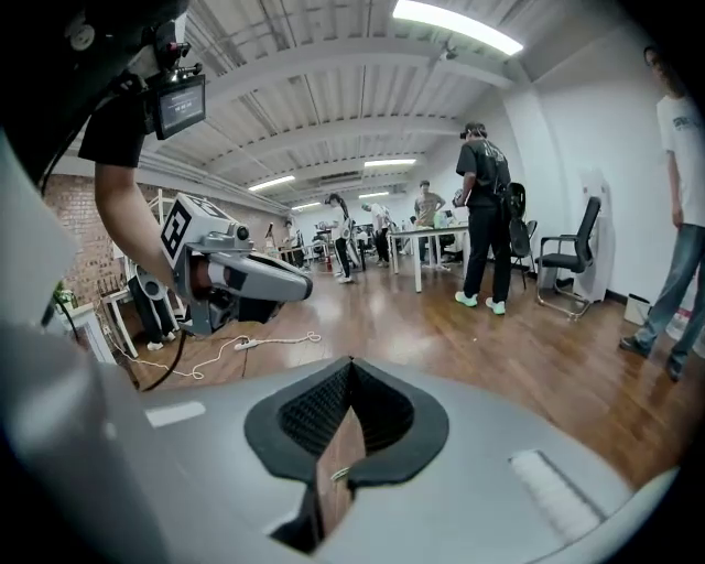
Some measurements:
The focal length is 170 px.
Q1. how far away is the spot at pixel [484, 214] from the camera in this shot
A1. 103.3cm

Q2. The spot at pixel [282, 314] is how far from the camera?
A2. 193.8cm

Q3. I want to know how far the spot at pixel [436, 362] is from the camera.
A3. 86.9cm

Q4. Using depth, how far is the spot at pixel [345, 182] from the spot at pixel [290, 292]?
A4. 565.7cm

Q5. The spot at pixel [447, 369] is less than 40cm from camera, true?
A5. no

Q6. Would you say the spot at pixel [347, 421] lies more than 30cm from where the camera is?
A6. yes

